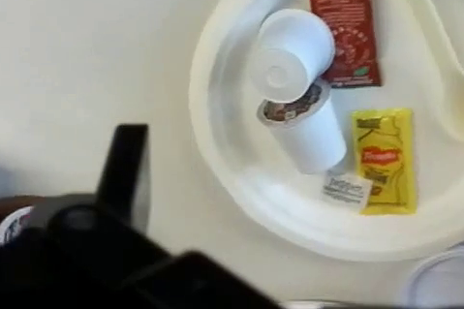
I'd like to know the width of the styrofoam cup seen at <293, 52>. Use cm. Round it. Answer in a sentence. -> For the styrofoam cup seen at <293, 52>, the width is 5 cm.
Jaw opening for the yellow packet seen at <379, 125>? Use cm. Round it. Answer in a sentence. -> The real-world width of the yellow packet seen at <379, 125> is close to 4 cm.
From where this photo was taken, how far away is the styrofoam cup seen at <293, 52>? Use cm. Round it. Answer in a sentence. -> Seen from the camera, the styrofoam cup seen at <293, 52> lies at a depth of 40 cm.
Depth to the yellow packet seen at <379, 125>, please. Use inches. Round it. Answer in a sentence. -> The estimated depth of the yellow packet seen at <379, 125> from the camera is 18 in.
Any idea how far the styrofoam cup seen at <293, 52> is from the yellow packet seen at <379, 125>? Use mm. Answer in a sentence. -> distance from the styrofoam cup seen at <293, 52> to the yellow packet seen at <379, 125> is roughly 97 mm
